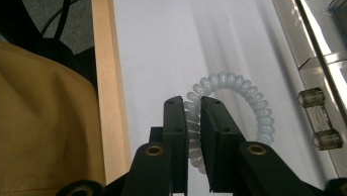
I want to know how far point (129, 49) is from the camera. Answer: 22.7 cm.
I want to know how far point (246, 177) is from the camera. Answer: 6.5 cm.
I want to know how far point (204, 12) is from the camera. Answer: 23.5 cm.
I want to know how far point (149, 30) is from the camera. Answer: 23.2 cm.
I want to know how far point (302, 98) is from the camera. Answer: 12.7 cm.
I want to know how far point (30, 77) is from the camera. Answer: 21.7 cm.
